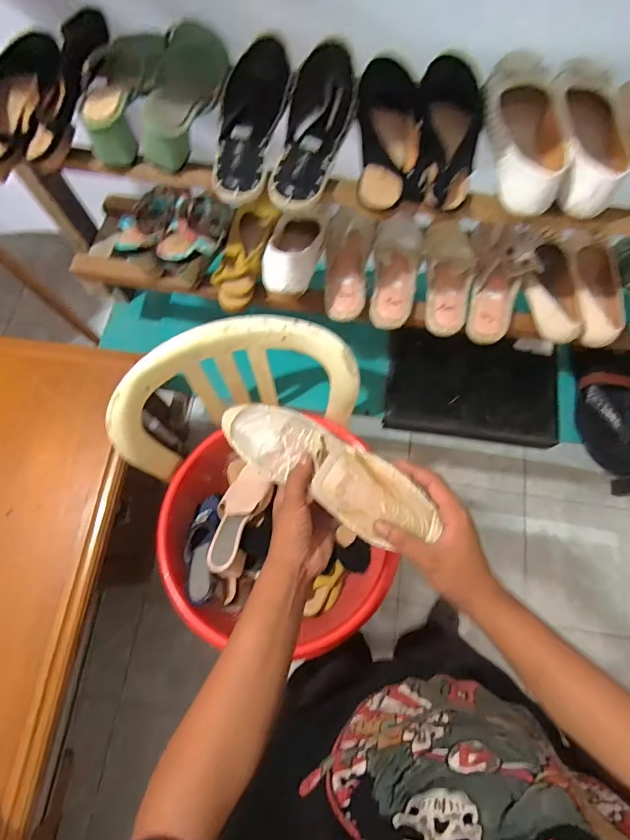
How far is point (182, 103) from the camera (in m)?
0.504
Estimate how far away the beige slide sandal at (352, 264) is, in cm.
73.0
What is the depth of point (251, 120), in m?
0.516
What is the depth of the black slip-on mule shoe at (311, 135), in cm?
52.9
